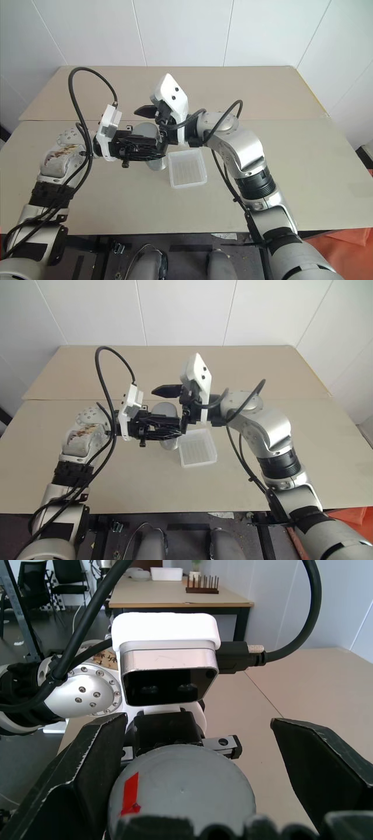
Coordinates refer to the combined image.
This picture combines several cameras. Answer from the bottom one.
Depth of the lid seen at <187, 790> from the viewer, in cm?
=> ~7.7 cm
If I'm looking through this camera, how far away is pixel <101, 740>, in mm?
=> ~72 mm
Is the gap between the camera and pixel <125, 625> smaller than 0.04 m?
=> nope
